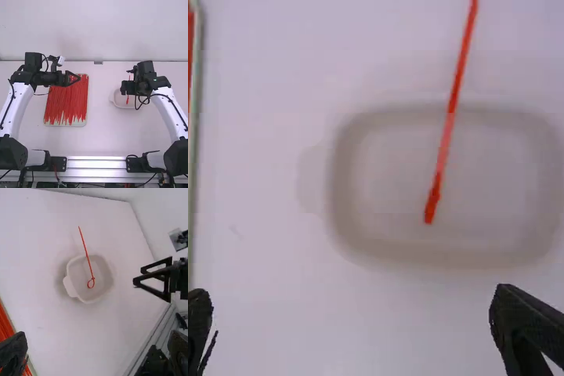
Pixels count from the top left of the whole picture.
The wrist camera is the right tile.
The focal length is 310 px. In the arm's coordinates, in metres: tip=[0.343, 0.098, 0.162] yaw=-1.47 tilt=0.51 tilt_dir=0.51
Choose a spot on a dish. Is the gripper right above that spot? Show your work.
Dish: pixel (349, 235)
Where the gripper would land: (399, 231)
Gap right in the image ≈ -0.043 m
Gap up in the image ≈ -0.003 m
Image right, in the arm's axes = (cos(yaw), sin(yaw)) = (cos(-1.47), sin(-1.47)) = (0.101, -0.995)
Image up, in the arm's axes = (-sin(yaw), cos(yaw)) = (0.995, 0.101)
Move = gap right × image right + gap up × image up = -0.043 × (0.101, -0.995) + (-0.003) × (0.995, 0.101) = (-0.007, 0.042) m
Target = tip + move = (0.343, 0.098) + (-0.007, 0.042) = (0.336, 0.140) m
Length of the move = √((-0.007)² + 0.042²) = 0.043 m
Lined up (within 0.02 m)? 0.043 ≥ 0.02, so no
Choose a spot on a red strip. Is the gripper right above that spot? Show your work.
Red strip: pixel (447, 124)
Where the gripper would land: (399, 231)
Gap right in the image ≈ 0.044 m
Gap up in the image ≈ 0.095 m
Image right, in the arm's axes = (cos(yaw), sin(yaw)) = (cos(-1.47), sin(-1.47)) = (0.101, -0.995)
Image up, in the arm's axes = (-sin(yaw), cos(yaw)) = (0.995, 0.101)
Move = gap right × image right + gap up × image up = 0.044 × (0.101, -0.995) + 0.095 × (0.995, 0.101) = (0.099, -0.034) m
Target = tip + move = (0.343, 0.098) + (0.099, -0.034) = (0.442, 0.064) m
Length of the move = √(0.099² + (-0.034)²) = 0.105 m
Lined up (within 0.02 m)? 0.105 ≥ 0.02, so no
